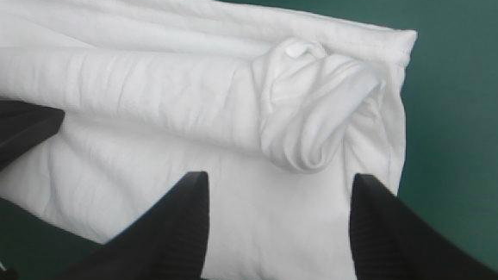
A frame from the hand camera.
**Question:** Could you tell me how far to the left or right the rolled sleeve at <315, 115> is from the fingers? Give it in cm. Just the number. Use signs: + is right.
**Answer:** 1.5

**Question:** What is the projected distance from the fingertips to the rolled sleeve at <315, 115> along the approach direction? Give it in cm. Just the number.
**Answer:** 5.4

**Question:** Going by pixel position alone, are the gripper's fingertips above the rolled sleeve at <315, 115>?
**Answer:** no

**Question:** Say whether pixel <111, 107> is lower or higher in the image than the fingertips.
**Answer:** higher

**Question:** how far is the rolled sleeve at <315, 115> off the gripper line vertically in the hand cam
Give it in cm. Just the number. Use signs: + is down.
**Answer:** -0.3

